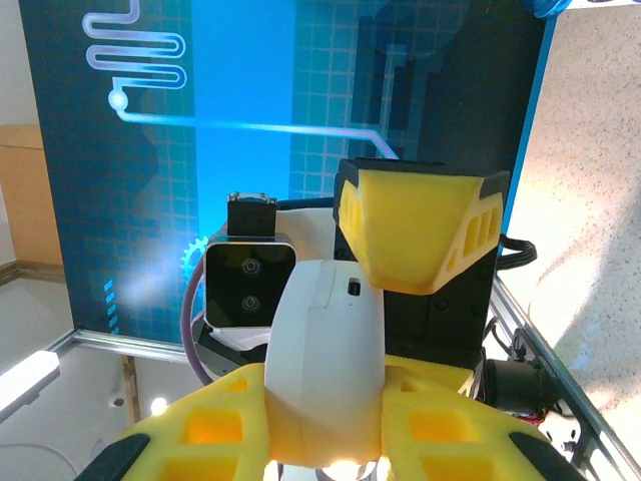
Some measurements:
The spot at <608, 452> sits 35.7 centimetres from the camera.
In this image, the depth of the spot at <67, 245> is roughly 89.8 centimetres.
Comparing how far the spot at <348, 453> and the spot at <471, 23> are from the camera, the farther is the spot at <471, 23>.
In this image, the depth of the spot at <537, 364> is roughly 48.8 centimetres.
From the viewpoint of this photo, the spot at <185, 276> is 87.8 centimetres away.
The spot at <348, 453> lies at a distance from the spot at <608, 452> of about 41.9 centimetres.
